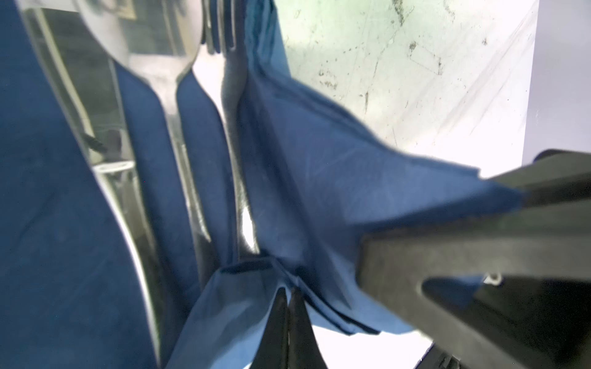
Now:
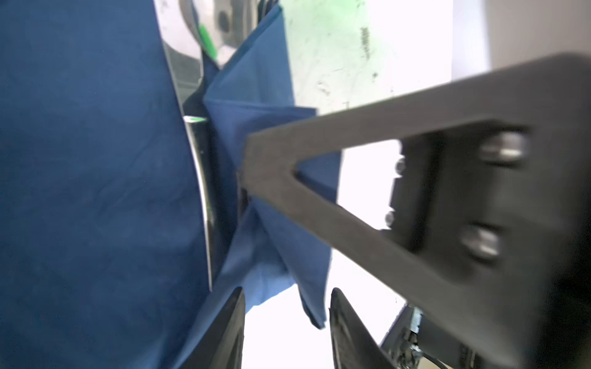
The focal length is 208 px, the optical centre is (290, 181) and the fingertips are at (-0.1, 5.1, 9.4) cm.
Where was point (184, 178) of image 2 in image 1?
[106, 247]
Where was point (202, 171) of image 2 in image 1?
[132, 232]
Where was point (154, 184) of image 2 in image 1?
[59, 263]
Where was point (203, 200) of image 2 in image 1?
[139, 268]
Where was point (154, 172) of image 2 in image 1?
[55, 248]
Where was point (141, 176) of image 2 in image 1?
[33, 260]
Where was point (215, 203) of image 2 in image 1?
[158, 259]
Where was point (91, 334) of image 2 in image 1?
out of view
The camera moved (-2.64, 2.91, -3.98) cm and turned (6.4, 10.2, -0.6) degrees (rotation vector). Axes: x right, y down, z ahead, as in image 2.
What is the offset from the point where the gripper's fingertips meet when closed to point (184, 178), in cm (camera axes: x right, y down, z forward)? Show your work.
Same point in image 1: (106, 247)
Lens distortion: small
Corrected for the turn = (106, 247) rotated by (-6.4, -10.2, 0.6) degrees = (13, 289)
Parallax in x = 13 - 184 = -171 px
Pixels from centre = 13 - 290 = -277 px
Depth = (focal length * move right - pixels from centre * move ahead) / parallax = (208 * (-2.64) - (-277) * (-3.98)) / (-171) = (-549.12 - 1102.46) / (-171) = -1651.58 / (-171) = 9.7 cm
Right of the camera = (x - centre x) * depth / focal length = (184 - 290) * 9.7 / 208 = -4.9 cm
Down from the camera = (y - centre y) * depth / focal length = (178 - 181) * 9.7 / 208 = -0.1 cm
Offset = (right, down, depth) - fingertips = (-4.9, -0.1, 9.7) - (-0.1, 5.1, 9.4) = (-4.8, -5.2, 0.3) cm
Is that point where the fingertips would close? no
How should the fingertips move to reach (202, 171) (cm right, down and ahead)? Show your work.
Same point in image 1: (132, 232)
Lens distortion: small
Corrected for the turn = (132, 232) rotated by (-6.4, -10.2, 0.6) degrees = (54, 267)
Parallax in x = 54 - 202 = -148 px
Pixels from centre = 54 - 290 = -236 px
Depth = (focal length * move right - pixels from centre * move ahead) / parallax = (208 * (-2.64) - (-236) * (-3.98)) / (-148) = (-549.12 - 939.28) / (-148) = -1488.4 / (-148) = 10.1 cm
Right of the camera = (x - centre x) * depth / focal length = (202 - 290) * 10.1 / 208 = -4.3 cm
Down from the camera = (y - centre y) * depth / focal length = (171 - 181) * 10.1 / 208 = -0.5 cm
Offset = (right, down, depth) - fingertips = (-4.3, -0.5, 10.1) - (-0.1, 5.1, 9.4) = (-4.2, -5.6, 0.7) cm
Is that point where the fingertips would close? no
